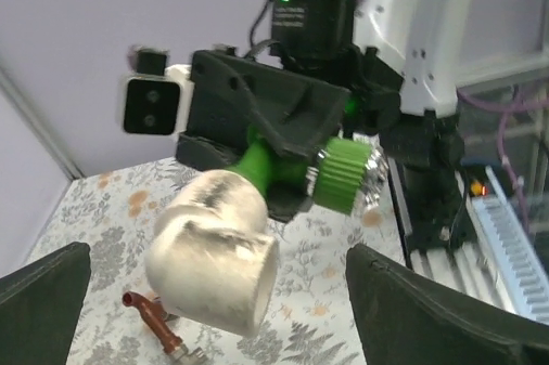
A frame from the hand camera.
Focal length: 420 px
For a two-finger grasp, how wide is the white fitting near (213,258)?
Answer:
43 mm.
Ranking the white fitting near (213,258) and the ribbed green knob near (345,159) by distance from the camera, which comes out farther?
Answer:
The ribbed green knob.
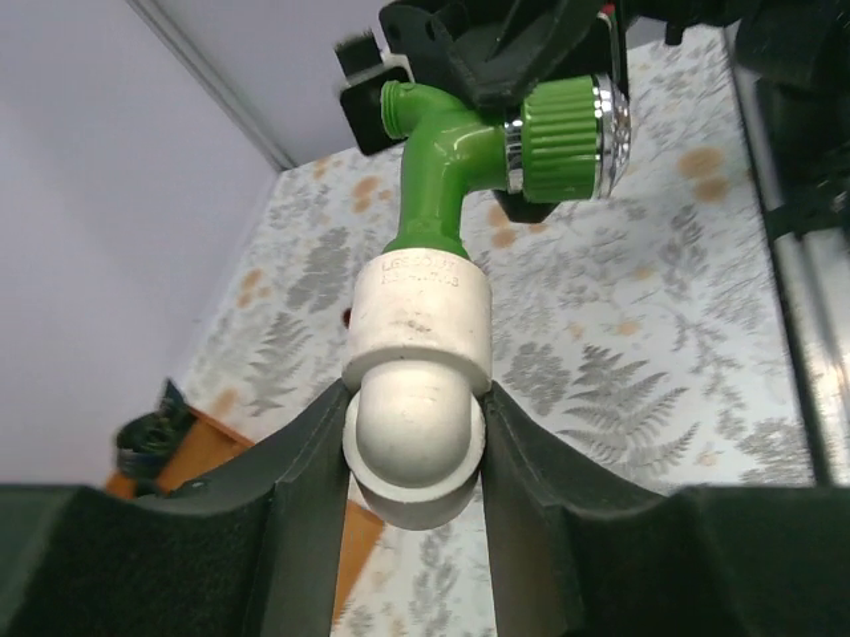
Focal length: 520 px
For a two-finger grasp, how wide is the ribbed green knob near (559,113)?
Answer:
22 mm.
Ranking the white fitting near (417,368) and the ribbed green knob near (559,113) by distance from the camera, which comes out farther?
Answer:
The ribbed green knob.
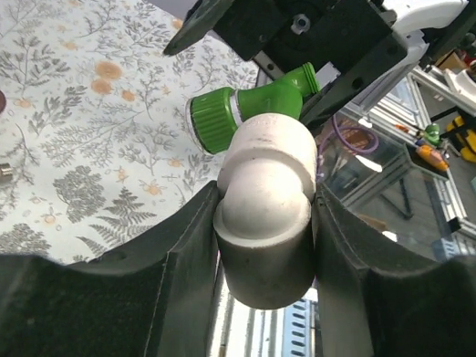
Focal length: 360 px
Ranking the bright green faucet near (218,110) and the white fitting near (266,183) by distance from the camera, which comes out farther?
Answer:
The bright green faucet.
